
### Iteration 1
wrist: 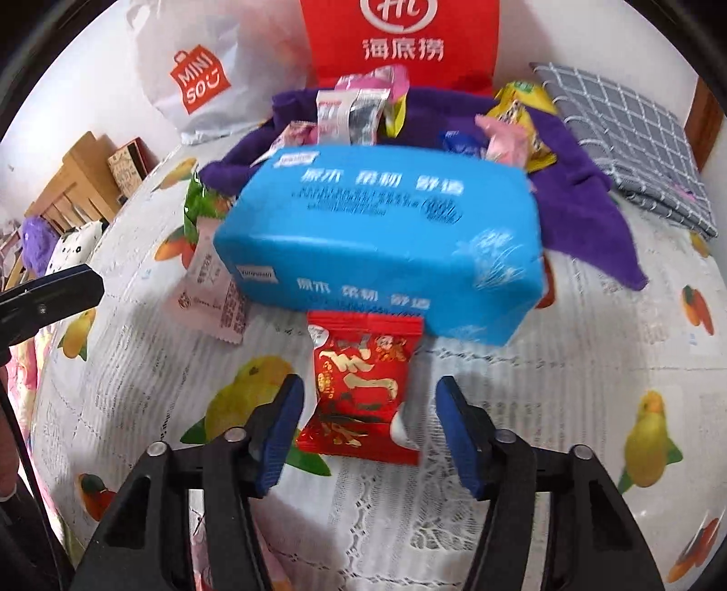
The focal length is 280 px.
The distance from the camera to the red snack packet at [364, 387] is 11.3cm.
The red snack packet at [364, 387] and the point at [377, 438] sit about 2.3cm from each other.

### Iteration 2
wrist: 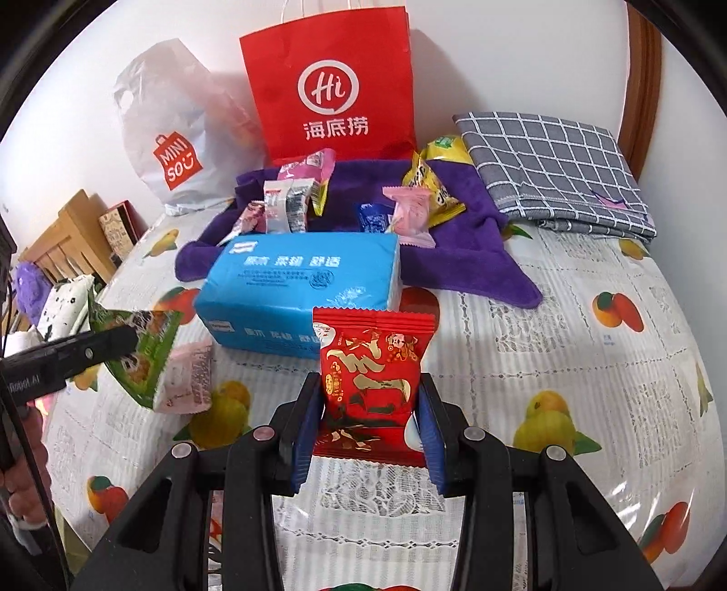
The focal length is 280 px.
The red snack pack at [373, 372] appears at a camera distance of 10.8cm.

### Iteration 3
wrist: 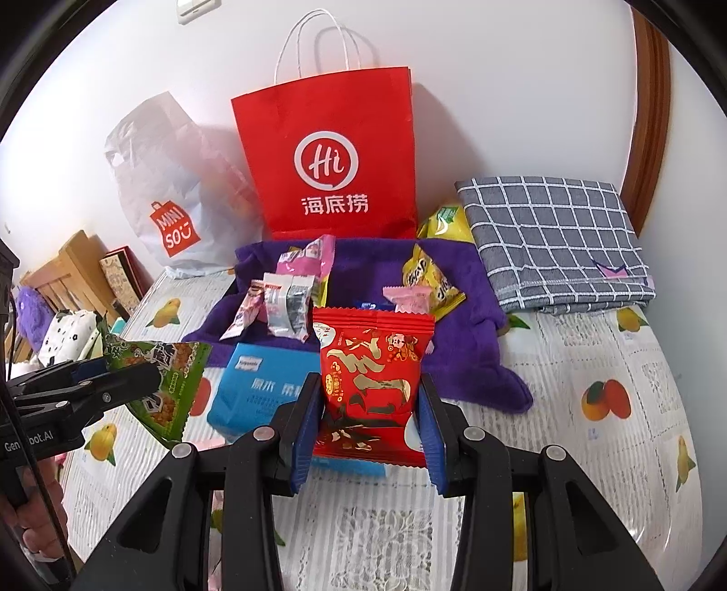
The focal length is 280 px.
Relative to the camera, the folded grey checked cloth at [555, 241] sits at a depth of 34.2cm.
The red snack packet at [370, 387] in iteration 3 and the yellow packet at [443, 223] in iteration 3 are 34.0cm apart.
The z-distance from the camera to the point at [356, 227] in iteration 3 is 38.9cm.
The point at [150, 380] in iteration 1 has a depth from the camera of 14.3cm.
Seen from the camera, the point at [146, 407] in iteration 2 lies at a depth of 12.4cm.
